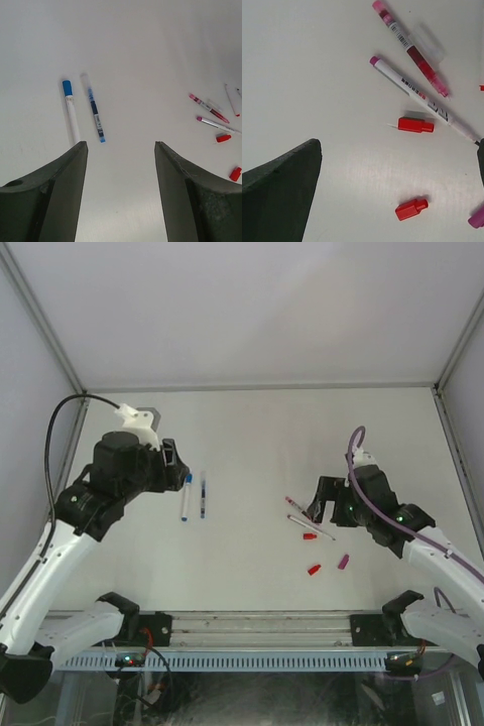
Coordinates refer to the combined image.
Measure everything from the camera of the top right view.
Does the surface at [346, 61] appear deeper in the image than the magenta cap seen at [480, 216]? Yes
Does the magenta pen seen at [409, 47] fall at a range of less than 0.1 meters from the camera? No
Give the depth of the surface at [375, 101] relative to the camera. 28.2 centimeters
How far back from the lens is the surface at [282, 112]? 34.5 centimeters
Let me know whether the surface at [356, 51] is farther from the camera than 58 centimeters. No
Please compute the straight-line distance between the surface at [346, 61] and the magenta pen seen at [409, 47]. 7.4 centimeters
